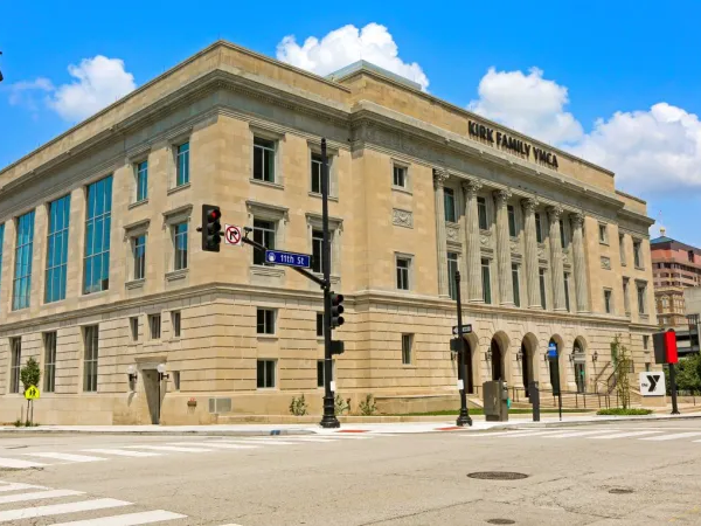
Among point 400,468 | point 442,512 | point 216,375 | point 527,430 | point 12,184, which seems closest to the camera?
point 442,512

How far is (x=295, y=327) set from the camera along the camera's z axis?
38122 mm

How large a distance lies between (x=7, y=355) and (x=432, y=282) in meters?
30.4

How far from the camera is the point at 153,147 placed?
40.9 metres

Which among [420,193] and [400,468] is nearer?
[400,468]

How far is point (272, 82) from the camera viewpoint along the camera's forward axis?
38820mm

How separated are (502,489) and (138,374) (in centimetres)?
3133

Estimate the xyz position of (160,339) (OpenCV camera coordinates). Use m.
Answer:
(-9.60, 3.87, 38.03)

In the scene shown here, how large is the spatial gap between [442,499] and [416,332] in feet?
108

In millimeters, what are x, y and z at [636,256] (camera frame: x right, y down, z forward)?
(26398, -598, 69066)

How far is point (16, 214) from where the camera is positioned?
54.8m

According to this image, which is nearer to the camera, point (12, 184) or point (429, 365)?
point (429, 365)

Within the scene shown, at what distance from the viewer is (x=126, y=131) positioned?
42.9m

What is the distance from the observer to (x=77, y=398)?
144 ft

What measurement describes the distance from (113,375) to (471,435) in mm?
24432

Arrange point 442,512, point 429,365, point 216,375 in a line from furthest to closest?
point 429,365 → point 216,375 → point 442,512

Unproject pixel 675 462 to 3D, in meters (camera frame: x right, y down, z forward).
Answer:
(6.16, 3.77, 14.14)

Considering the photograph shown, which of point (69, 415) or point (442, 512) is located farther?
point (69, 415)

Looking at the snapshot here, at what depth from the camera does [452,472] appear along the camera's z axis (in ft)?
42.4

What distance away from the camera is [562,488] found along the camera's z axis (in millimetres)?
10995

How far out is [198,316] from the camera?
117 ft

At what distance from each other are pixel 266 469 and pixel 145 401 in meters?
26.8

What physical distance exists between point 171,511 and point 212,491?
1.63 m
